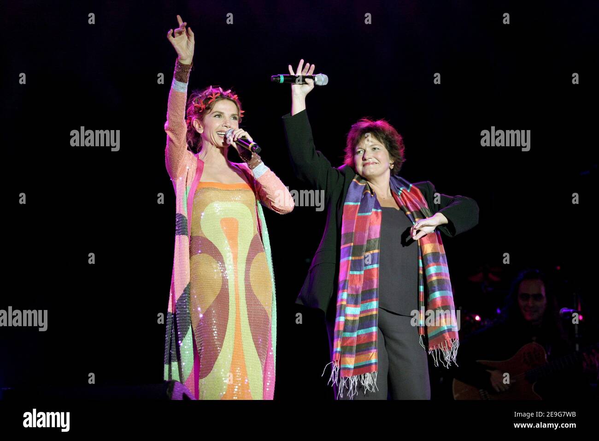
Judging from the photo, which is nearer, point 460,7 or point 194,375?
point 194,375

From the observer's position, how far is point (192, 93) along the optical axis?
3.45 m

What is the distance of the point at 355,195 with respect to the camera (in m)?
3.27

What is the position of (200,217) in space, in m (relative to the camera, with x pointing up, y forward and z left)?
(0.01, 3.04, 0.41)

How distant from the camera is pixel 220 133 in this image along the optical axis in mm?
3221

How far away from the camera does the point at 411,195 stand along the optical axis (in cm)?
340

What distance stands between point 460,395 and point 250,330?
187cm

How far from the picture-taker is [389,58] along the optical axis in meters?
4.29

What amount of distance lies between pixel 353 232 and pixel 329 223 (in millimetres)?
173

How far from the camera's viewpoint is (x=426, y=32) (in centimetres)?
433

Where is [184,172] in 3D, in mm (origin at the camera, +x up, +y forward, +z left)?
(202, 3113, 487)

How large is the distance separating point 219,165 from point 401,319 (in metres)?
1.02

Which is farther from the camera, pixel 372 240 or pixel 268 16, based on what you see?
pixel 268 16

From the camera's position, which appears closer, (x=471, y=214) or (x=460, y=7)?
(x=471, y=214)

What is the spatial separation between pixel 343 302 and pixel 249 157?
0.73m

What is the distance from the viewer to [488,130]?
426cm

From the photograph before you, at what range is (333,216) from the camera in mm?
3318

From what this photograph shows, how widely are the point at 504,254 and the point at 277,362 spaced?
1.57m

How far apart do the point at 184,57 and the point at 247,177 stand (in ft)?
1.87

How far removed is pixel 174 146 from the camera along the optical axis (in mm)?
3072
